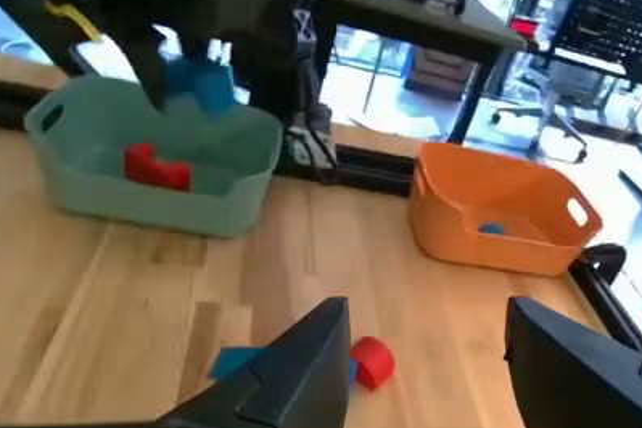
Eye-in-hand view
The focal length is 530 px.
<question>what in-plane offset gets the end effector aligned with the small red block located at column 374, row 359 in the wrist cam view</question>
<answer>left: 19 mm / down: 175 mm</answer>
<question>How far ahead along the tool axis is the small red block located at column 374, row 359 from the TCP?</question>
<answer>around 240 mm</answer>
